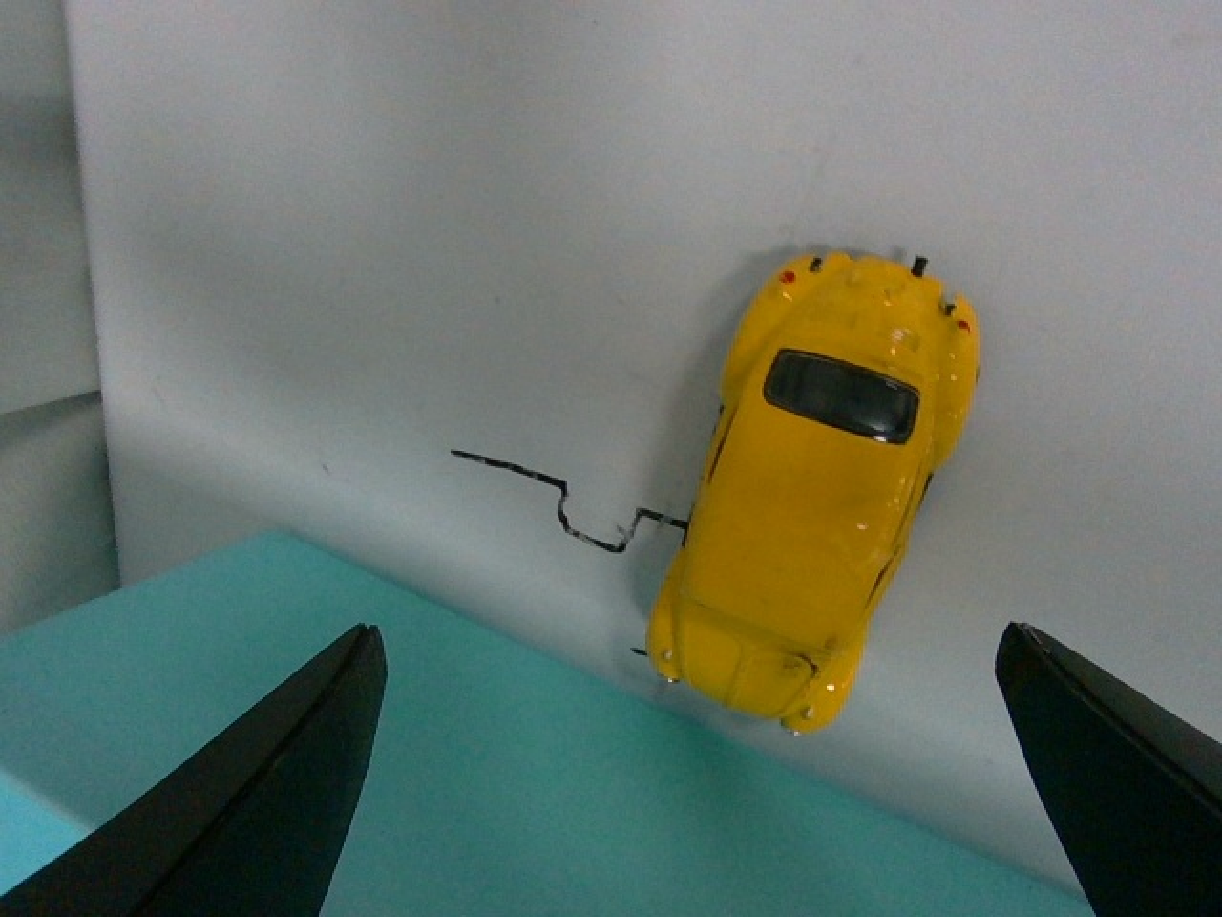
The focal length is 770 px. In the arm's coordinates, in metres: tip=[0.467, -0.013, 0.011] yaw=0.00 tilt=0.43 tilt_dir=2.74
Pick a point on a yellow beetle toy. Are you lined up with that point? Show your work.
Yellow beetle toy: pixel (821, 497)
Where the gripper would land: (748, 515)
Offset right in the picture ~ 0.012 m
Offset up in the picture ~ 0.006 m
Picture right, in the arm's axes = (cos(yaw), sin(yaw)) = (cos(0.00), sin(0.00)) = (1.000, 0.000)
Picture up, in the arm's axes = (-sin(yaw), cos(yaw)) = (0.000, 1.000)
Move = offset right * picture right + offset up * picture up = 0.012 * (1.000, 0.000) + 0.006 * (0.000, 1.000) = (0.012, 0.006) m
Goal = tip + move = (0.467, -0.013) + (0.012, 0.006) = (0.479, -0.007) m
Length of the move = sqrt(0.012**2 + 0.006**2) = 0.013 m
Lined up (within 0.02 m)? 0.013 < 0.02, so yes
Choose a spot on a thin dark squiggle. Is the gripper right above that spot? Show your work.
Thin dark squiggle: pixel (556, 501)
Where the gripper would land: (748, 515)
Offset right in the picture ~ -0.056 m
Offset up in the picture ~ -0.020 m
Picture right, in the arm's axes = (cos(yaw), sin(yaw)) = (cos(0.00), sin(0.00)) = (1.000, 0.000)
Picture up, in the arm's axes = (-sin(yaw), cos(yaw)) = (0.000, 1.000)
Move = offset right * picture right + offset up * picture up = -0.056 * (1.000, 0.000) + (-0.020) * (0.000, 1.000) = (-0.056, -0.020) m
Goal = tip + move = (0.467, -0.013) + (-0.056, -0.020) = (0.411, -0.033) m
Length of the move = sqrt((-0.056)**2 + (-0.020)**2) = 0.059 m
Lined up (within 0.02 m)? 0.059 >= 0.02, so no
